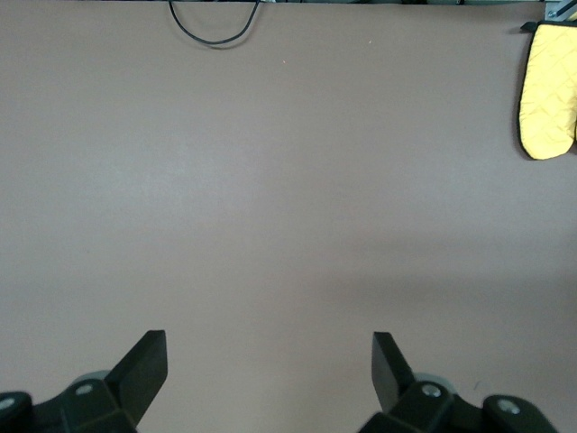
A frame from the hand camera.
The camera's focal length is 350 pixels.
pixel [434, 183] distance to camera = 24.5 inches
depth at pixel [211, 349] = 25.0 inches
camera-to-pixel [182, 284] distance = 24.8 inches
pixel [152, 366] vs pixel [547, 373] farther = pixel [547, 373]
